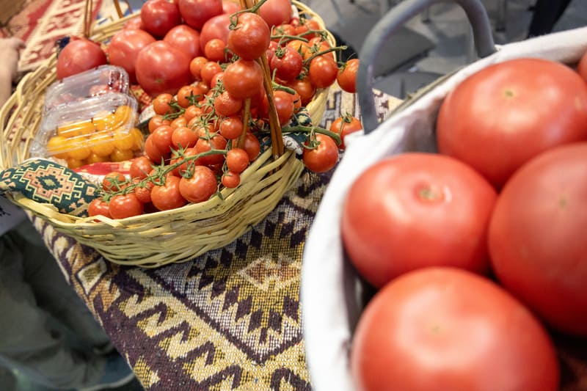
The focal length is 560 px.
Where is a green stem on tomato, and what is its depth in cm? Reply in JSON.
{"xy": [160, 174], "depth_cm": 53.5}
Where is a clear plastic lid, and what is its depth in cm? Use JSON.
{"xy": [89, 128], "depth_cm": 67.9}
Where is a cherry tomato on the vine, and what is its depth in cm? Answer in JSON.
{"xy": [321, 155], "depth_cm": 55.6}
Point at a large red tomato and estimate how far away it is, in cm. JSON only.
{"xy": [416, 217], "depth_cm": 34.1}
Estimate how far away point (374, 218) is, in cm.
34.6
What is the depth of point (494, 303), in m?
0.32
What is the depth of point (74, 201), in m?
0.58
